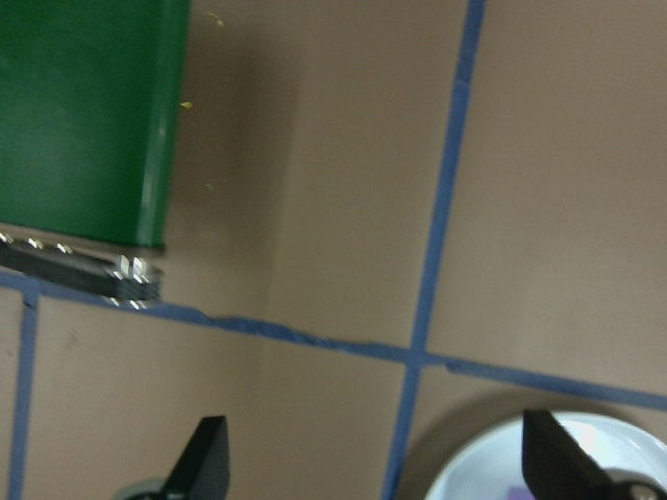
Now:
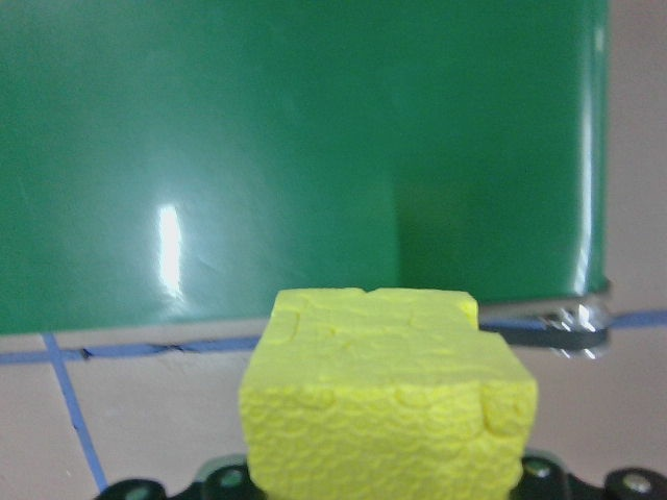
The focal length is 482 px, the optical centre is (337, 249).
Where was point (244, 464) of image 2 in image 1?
on the gripper
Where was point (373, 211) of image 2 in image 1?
out of view
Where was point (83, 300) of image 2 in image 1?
out of view
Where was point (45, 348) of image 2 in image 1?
out of view
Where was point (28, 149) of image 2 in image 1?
out of view
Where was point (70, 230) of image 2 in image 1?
out of view
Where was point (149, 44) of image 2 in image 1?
out of view
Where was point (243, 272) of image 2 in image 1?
out of view
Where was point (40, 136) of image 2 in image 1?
out of view
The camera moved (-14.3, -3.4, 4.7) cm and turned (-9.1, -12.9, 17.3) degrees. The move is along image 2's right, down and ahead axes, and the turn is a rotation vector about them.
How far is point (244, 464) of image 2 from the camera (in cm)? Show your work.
Match in image 1: it moves with the camera, so can't triangulate
Estimated depth: about 11.6 cm
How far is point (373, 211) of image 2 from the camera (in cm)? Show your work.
Match in image 1: out of view, so can't triangulate
Estimated depth: about 19.3 cm
